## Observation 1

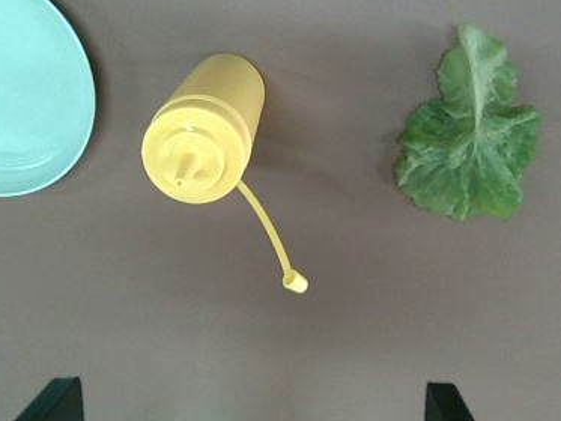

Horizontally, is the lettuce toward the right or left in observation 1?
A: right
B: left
A
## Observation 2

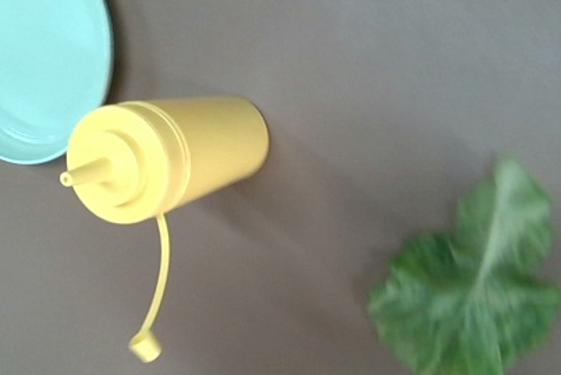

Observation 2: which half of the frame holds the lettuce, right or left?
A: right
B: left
A
